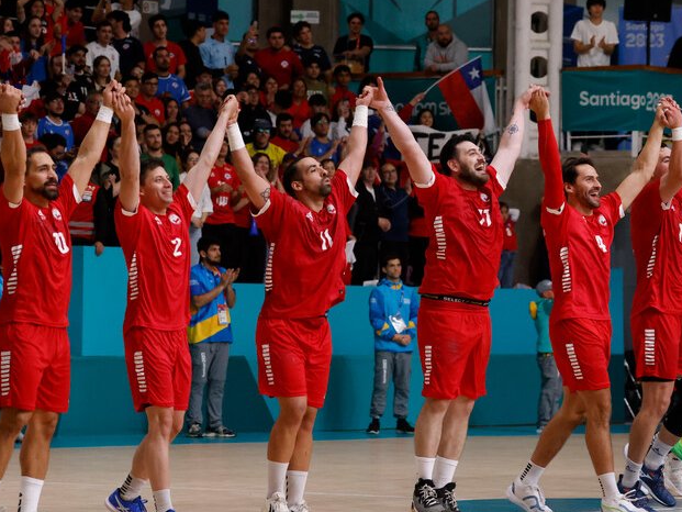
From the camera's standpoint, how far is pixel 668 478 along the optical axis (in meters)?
11.9

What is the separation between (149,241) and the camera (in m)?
9.12

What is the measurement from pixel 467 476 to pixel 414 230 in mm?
7693

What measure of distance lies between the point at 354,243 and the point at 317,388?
10.0 m

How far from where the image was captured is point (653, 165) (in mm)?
10500

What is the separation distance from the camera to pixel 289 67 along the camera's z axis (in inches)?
896

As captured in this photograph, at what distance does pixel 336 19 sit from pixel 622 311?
9518mm

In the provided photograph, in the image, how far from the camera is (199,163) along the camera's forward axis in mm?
9274

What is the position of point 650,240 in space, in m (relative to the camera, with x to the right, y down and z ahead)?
(2.20, -0.11, 10.65)

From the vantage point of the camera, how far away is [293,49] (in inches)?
913

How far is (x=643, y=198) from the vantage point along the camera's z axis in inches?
425

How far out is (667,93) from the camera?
2123cm

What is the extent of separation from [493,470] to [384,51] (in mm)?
15116

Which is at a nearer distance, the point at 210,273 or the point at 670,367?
the point at 670,367

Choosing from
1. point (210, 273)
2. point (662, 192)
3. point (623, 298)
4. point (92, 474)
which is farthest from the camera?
point (623, 298)

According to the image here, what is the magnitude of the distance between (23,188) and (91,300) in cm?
842

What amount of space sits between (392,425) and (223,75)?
6.21m

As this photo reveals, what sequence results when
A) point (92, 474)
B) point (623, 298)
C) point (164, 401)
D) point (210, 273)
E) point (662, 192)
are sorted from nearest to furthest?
point (164, 401), point (662, 192), point (92, 474), point (210, 273), point (623, 298)

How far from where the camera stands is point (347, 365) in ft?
61.6

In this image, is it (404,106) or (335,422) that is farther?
(404,106)

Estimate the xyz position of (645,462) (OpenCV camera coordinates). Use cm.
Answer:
(223, 151, 1103)

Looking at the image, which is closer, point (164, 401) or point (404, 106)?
point (164, 401)

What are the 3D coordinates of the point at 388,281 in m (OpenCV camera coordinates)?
(0.58, 0.31, 18.26)
